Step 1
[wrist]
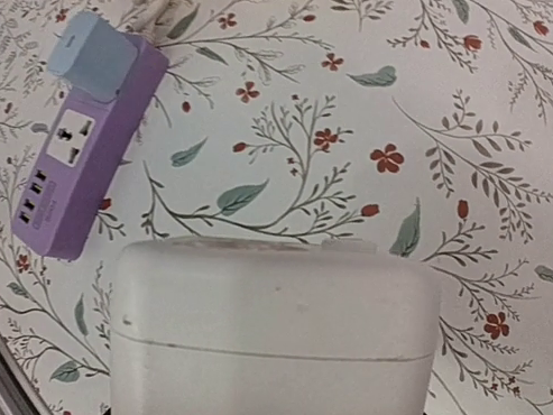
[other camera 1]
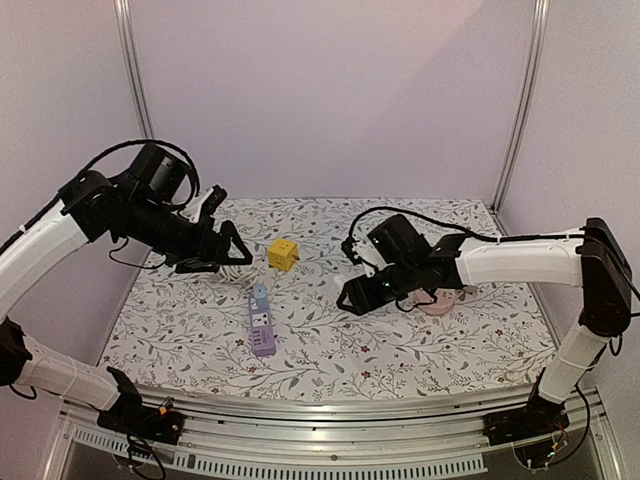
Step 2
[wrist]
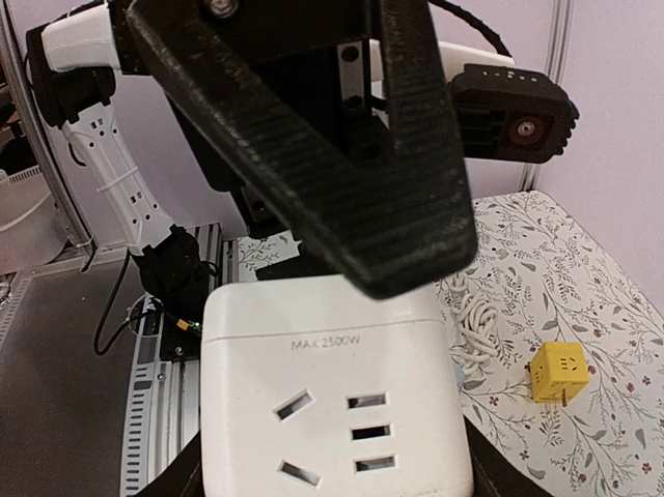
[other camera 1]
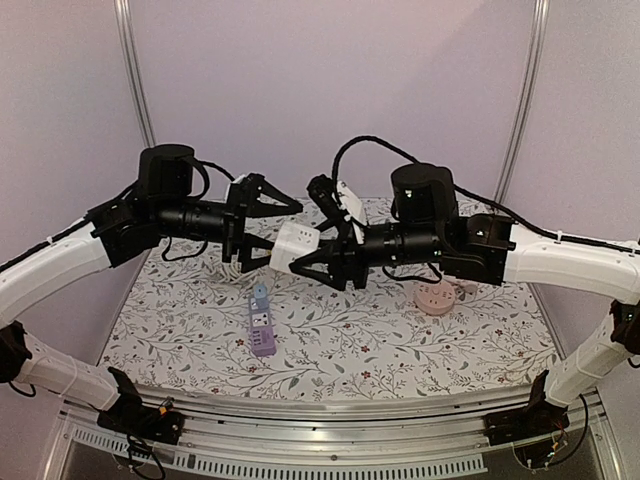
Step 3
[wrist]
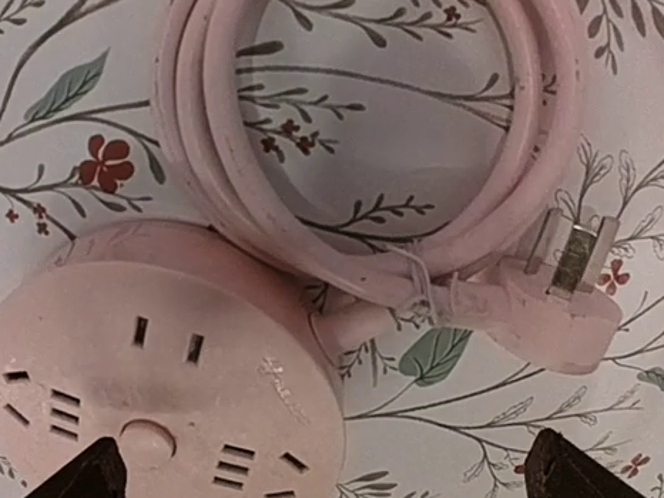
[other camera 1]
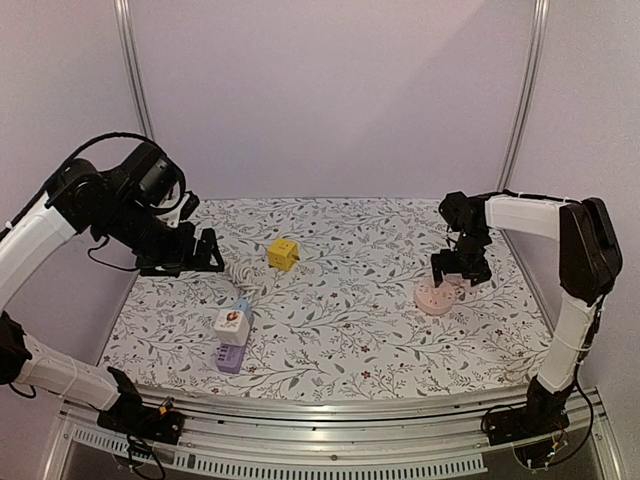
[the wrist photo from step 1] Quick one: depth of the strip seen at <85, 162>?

21.5 cm, roughly.

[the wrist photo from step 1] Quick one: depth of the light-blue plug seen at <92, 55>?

18.6 cm or so.

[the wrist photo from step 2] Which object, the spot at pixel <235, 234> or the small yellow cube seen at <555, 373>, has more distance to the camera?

It's the spot at pixel <235, 234>.

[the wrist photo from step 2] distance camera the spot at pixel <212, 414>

That's 6.3 cm.

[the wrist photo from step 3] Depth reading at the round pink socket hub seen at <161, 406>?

About 10.7 cm from the camera.

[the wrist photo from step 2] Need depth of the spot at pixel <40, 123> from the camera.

It's roughly 45.5 cm from the lens.

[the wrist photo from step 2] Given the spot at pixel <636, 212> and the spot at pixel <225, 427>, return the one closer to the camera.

The spot at pixel <225, 427>, I think.

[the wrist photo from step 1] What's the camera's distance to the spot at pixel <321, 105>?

21.3 cm or so.

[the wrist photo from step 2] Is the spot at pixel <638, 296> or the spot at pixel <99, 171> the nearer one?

That would be the spot at pixel <99, 171>.

